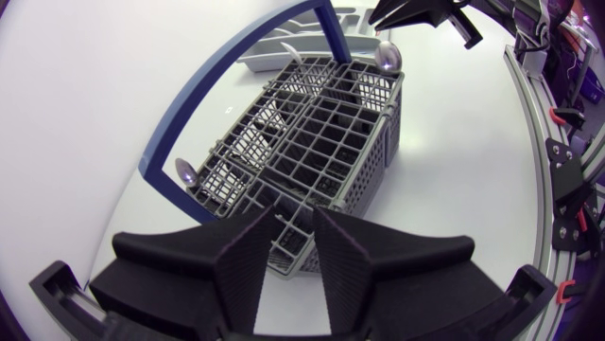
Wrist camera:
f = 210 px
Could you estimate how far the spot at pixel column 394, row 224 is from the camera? ~0.224 metres
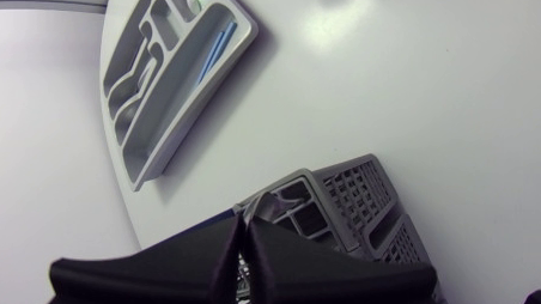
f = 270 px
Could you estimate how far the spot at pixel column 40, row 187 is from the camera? ~0.493 metres
